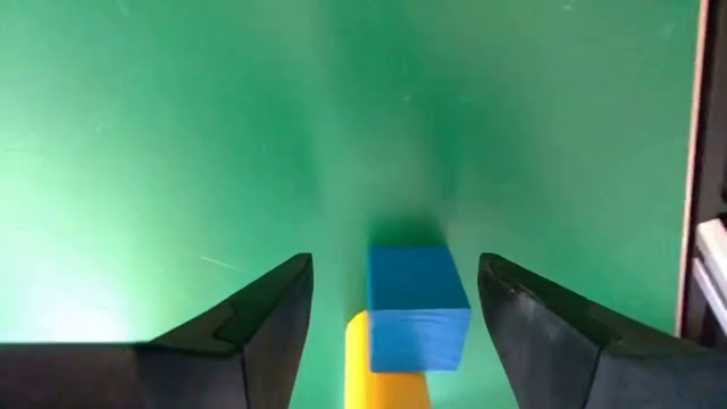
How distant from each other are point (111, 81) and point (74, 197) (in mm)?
44

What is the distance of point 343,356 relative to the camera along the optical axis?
166 mm

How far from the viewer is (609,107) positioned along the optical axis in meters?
0.11

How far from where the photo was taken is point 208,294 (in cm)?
14.4

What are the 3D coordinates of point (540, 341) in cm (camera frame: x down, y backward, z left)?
(2.8, -7.6, -3.6)

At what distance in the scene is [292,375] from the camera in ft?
0.28

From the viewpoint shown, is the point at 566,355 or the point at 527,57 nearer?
the point at 566,355

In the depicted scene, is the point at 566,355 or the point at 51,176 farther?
the point at 51,176

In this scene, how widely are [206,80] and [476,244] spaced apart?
0.341ft

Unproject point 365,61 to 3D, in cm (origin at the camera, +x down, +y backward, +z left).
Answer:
(-4.0, -10.1, 0.0)

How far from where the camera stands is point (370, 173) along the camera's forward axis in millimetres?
119

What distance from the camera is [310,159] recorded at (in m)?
0.12

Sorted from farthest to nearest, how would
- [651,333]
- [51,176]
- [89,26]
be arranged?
[51,176], [89,26], [651,333]

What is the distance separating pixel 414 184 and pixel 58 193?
0.381ft

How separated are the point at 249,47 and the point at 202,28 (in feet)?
0.04

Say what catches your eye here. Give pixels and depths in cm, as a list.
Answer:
- blue block [417, 307]: 10.7 cm
- yellow cylinder [392, 392]: 11.5 cm

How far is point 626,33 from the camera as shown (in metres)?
0.10

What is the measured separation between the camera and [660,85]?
0.11 m
